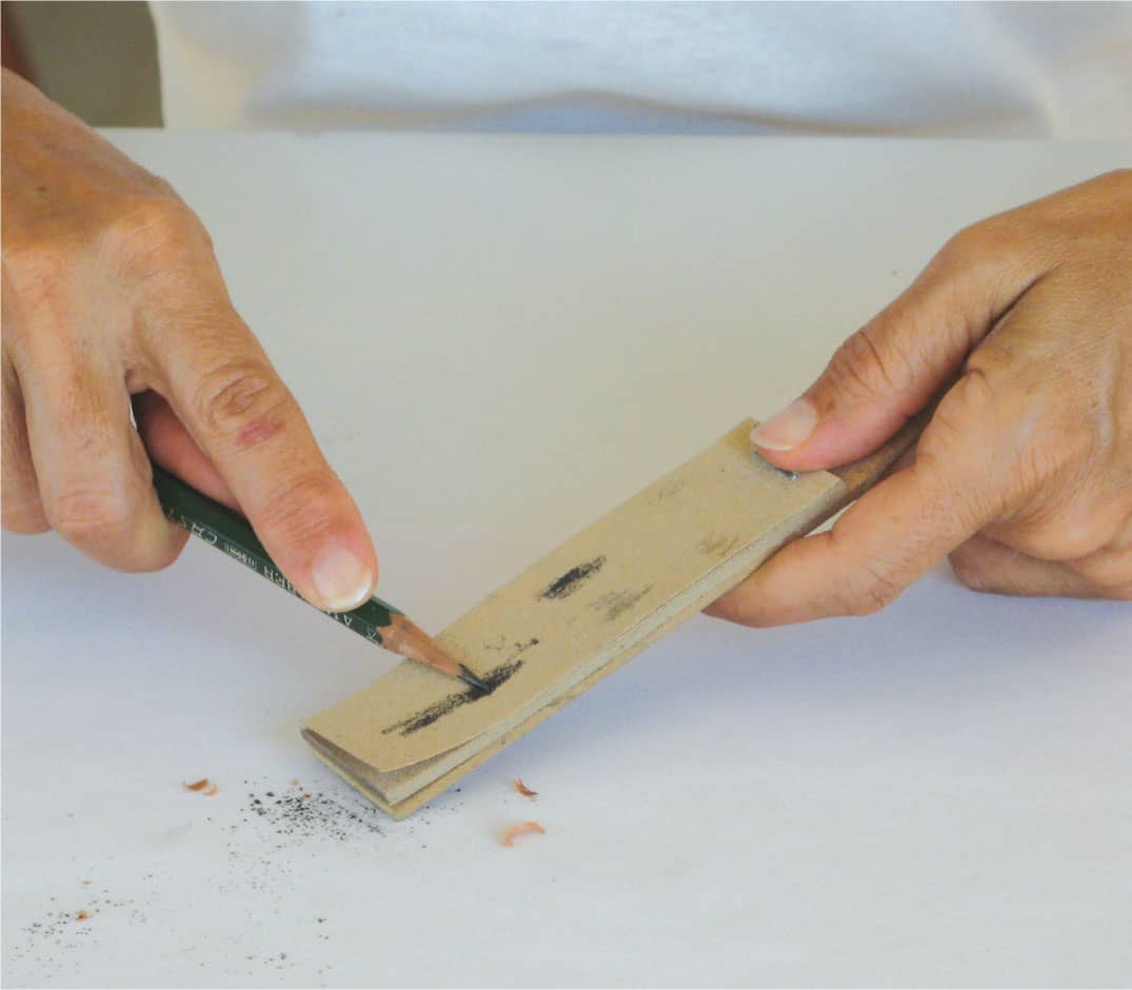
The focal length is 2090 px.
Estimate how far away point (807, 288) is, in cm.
53.5
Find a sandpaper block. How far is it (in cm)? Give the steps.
Pixel: (578, 615)
Edge pixels: (338, 774), (918, 424)
Apparent span = sqrt((918 - 338)**2 + (774 - 424)**2) = 677 px
Physical span ~ 12.6 cm
Distance from the camera = focal length * physical span / apparent span = 2090 * 12.6 / 677 = 38.9 cm
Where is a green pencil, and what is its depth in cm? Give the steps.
Pixel: (261, 565)
Edge pixels: (153, 484), (485, 691)
Apparent span = sqrt((485 - 153)**2 + (691 - 484)**2) = 391 px
Physical span ~ 7.4 cm
Distance from the camera = focal length * physical span / apparent span = 2090 * 7.4 / 391 = 39.6 cm
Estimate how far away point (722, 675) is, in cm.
41.2
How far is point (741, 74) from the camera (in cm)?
54.4
